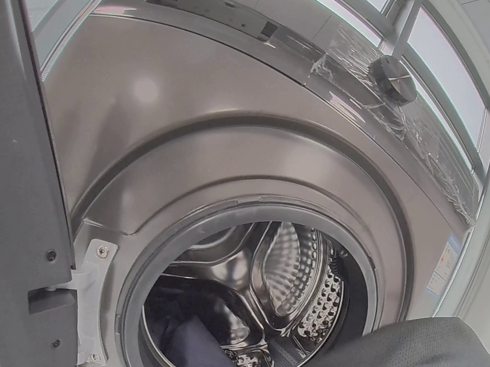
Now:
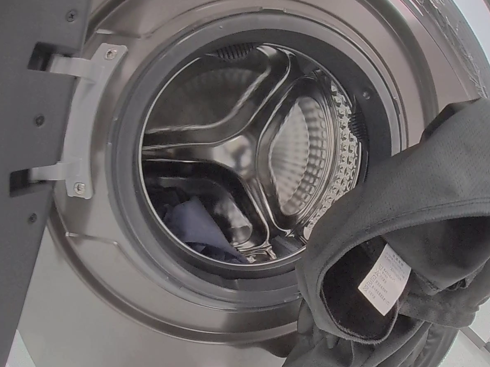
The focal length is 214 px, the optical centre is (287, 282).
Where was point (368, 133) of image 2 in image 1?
[348, 277]
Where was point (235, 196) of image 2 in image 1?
[232, 304]
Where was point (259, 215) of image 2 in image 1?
[255, 319]
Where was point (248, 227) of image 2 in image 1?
[245, 329]
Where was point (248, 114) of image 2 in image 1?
[243, 233]
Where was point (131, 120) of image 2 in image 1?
[134, 310]
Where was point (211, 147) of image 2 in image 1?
[208, 266]
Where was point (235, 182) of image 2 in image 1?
[231, 294]
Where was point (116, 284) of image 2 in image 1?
out of view
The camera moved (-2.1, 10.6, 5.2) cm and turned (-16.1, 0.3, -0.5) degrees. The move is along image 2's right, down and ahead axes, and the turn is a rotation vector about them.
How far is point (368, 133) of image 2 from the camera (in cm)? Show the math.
Same point in image 1: (348, 277)
Lens distortion: too large to triangulate
Estimated depth ≈ 23.5 cm
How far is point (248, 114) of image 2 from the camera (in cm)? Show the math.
Same point in image 1: (243, 233)
Lens distortion: too large to triangulate
Estimated depth ≈ 35.4 cm
